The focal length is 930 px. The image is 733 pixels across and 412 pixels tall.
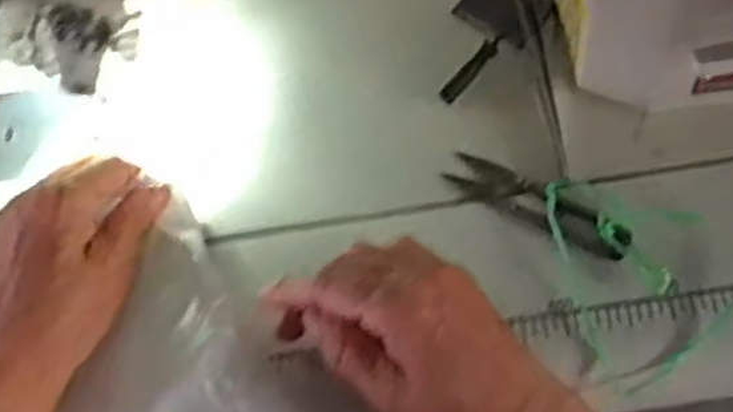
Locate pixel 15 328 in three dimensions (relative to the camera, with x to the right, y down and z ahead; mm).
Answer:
(-148, 52, 398)

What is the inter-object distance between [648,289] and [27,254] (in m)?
0.280

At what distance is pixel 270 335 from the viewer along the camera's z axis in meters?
0.422

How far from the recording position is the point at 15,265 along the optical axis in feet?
1.343

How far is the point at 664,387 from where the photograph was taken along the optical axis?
0.417 m

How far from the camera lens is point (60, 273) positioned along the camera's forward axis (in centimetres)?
40.6

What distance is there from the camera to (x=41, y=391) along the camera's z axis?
1.288 ft

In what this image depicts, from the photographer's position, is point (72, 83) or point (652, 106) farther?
point (652, 106)

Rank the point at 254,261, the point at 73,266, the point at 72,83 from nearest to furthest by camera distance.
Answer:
the point at 72,83 → the point at 73,266 → the point at 254,261

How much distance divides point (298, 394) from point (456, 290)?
0.096 meters

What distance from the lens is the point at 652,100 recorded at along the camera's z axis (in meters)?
0.464

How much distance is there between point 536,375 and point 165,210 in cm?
19.7

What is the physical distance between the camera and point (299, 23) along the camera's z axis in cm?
53.1

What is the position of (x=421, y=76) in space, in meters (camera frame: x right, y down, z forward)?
(0.029, -0.069, 0.488)

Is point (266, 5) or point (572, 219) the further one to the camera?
point (266, 5)

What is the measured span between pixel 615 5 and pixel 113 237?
25.1cm

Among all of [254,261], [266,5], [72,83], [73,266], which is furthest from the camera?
[266,5]

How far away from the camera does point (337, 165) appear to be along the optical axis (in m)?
0.482

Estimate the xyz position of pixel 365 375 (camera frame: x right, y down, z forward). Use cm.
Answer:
(-0.1, 7.1, 38.6)

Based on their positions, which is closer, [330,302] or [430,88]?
[330,302]

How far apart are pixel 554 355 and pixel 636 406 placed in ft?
0.141

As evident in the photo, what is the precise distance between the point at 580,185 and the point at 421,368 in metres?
0.135

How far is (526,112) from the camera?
0.481 metres
